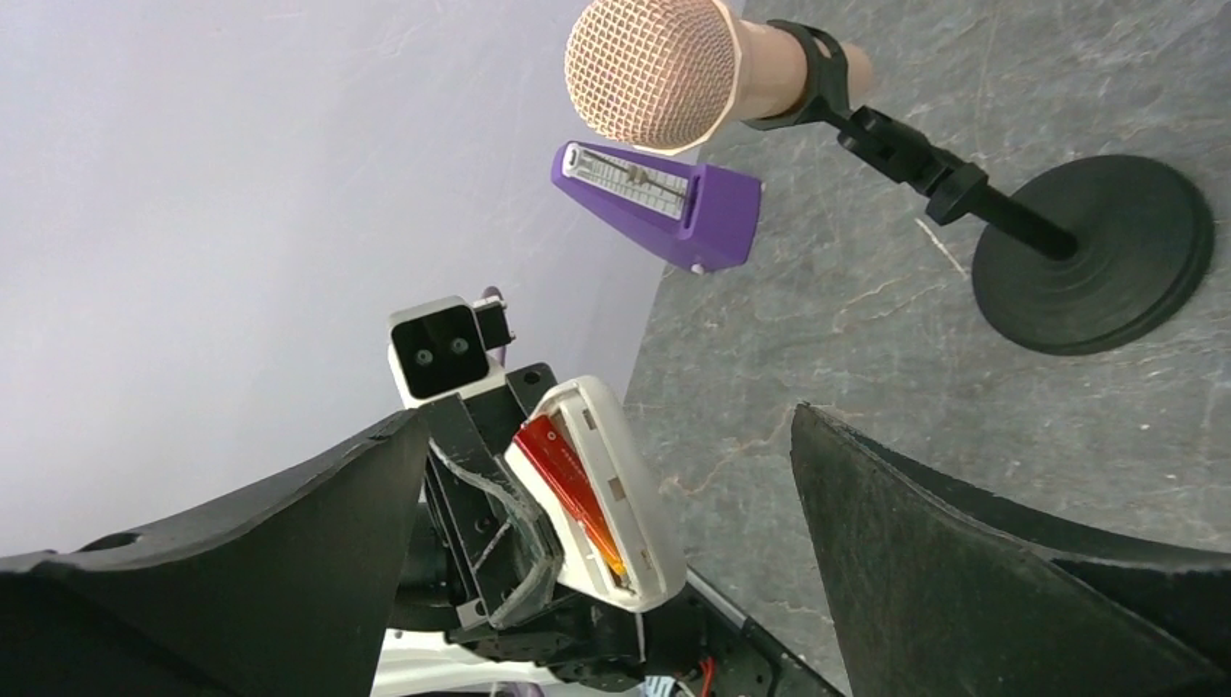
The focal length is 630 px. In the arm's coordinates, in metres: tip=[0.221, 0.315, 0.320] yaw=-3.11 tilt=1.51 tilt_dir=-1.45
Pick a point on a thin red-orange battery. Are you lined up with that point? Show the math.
Thin red-orange battery: at (574, 491)
Where the gripper would land if lowered vertically: (606, 422)
Error right in the picture ≈ -0.015 m
Error up in the picture ≈ -0.013 m
Picture right, in the arm's axes = (cos(yaw), sin(yaw)) = (cos(-3.11), sin(-3.11)) = (-1.000, -0.032)
Picture up, in the arm's axes = (-sin(yaw), cos(yaw)) = (0.032, -1.000)
Move = error right × picture right + error up × picture up = -0.015 × (-1.000, -0.032) + (-0.013) × (0.032, -1.000) = (0.015, 0.013) m
New position = tip + move = (0.221, 0.315) + (0.015, 0.013) = (0.236, 0.328) m
Distance to move = √(0.015² + 0.013²) = 0.01985 m
Lined up (within 0.02 m)? 0.01985 < 0.02, so yes
